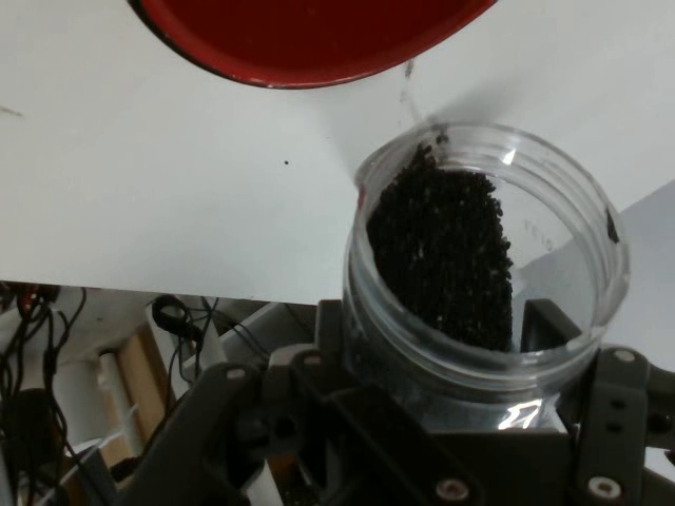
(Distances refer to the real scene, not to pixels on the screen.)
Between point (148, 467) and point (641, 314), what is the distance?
3.217 feet

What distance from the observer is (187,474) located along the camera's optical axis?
10.3 centimetres

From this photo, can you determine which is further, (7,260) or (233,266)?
(233,266)

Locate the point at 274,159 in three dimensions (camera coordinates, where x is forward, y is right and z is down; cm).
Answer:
(37.8, -3.7, -5.5)

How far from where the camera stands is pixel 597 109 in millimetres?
510

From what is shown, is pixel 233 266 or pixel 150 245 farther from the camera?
pixel 233 266

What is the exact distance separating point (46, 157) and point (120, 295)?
1375mm

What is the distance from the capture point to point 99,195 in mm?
338

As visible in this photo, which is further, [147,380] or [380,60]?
[147,380]

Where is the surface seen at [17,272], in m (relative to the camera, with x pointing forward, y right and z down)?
(0.366, -0.182, 0.012)

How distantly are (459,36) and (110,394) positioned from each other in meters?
1.739

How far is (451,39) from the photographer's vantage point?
0.350 m

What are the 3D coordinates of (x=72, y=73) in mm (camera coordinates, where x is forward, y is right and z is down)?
(264, -109, -74)

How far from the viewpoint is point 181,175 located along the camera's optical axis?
35.3 cm

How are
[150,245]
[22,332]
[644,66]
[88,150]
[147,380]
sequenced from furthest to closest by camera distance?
[147,380] → [22,332] → [644,66] → [150,245] → [88,150]

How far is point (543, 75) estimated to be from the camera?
426 mm

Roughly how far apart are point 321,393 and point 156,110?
0.216 metres

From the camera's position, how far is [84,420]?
175.6cm

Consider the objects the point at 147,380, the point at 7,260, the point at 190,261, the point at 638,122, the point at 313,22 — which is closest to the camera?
the point at 313,22

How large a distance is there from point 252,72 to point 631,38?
32.8 centimetres

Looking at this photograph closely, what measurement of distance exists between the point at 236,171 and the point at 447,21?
0.563 ft

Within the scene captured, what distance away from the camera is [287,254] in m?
0.498

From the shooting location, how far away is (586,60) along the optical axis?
1.425 ft
